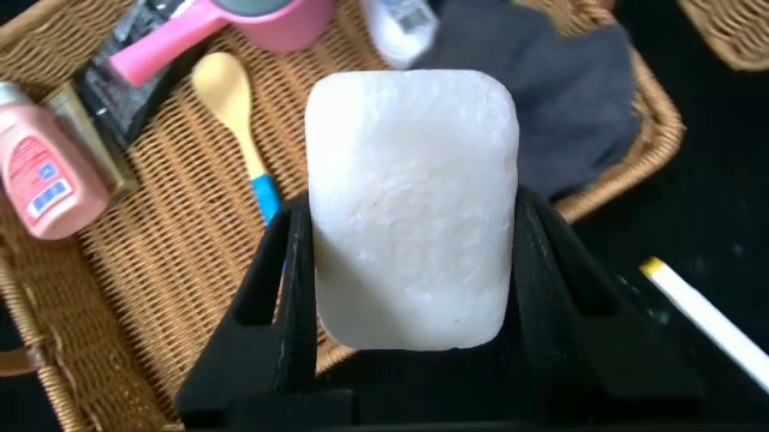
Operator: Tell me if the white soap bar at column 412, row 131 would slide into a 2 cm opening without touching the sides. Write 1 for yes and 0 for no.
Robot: 0
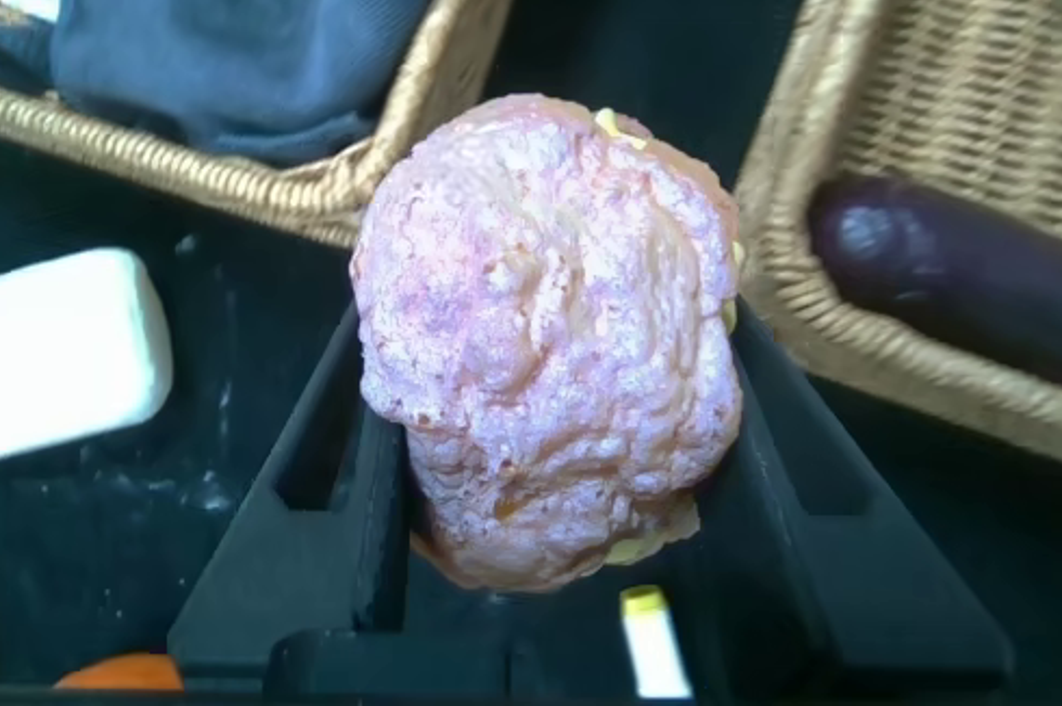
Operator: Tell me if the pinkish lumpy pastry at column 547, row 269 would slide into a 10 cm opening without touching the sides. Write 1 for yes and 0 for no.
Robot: 1
